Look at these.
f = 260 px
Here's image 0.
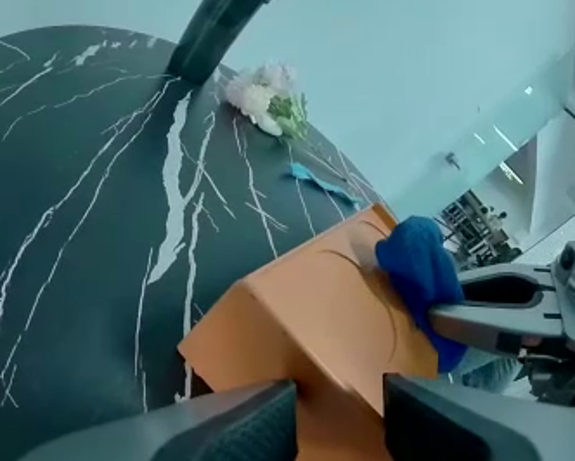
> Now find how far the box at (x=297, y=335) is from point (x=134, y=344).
9.2 cm
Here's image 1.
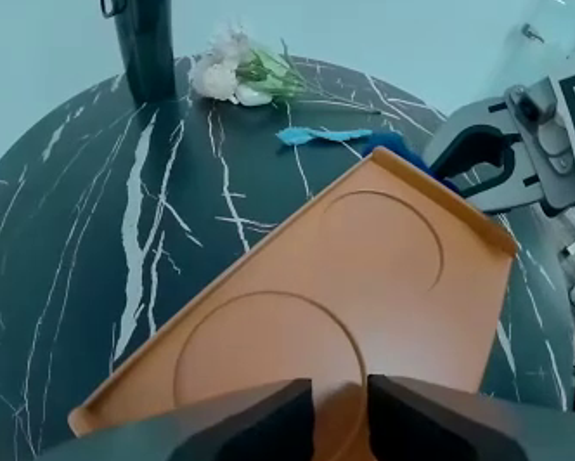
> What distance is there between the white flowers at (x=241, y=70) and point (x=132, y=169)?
19.1 cm
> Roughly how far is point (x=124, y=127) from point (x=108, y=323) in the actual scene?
26.2 cm
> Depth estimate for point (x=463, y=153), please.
19.5 cm
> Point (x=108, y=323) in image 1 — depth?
17.4 cm
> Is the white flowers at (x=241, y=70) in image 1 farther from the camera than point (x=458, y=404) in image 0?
yep
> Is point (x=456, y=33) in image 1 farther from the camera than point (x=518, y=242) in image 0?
nope
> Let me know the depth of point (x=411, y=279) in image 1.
13.5 cm
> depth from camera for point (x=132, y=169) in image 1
27.2 cm
